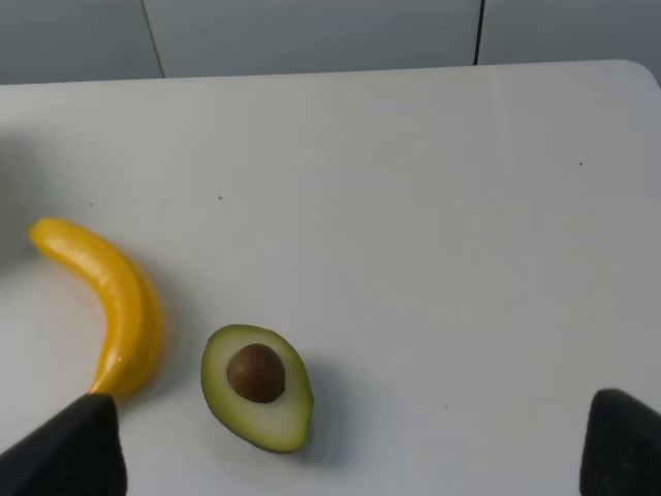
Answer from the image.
banana in view: YES
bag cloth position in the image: bag cloth not found
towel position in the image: not in frame
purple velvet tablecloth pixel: not visible
the spot at pixel (427, 183) z-depth (centimetres): 53
